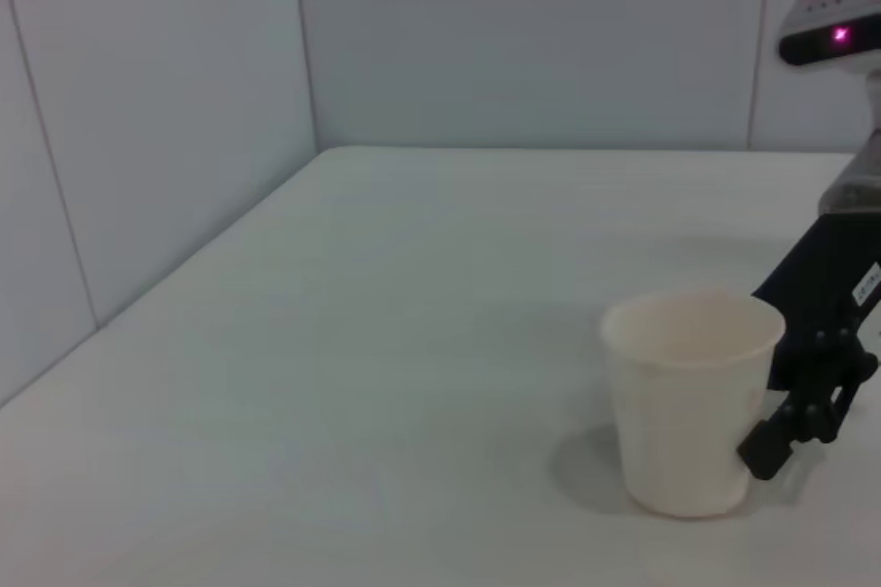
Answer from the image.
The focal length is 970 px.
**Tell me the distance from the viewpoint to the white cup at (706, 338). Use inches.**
The white cup at (706, 338) lies at roughly 16.6 inches from the camera.

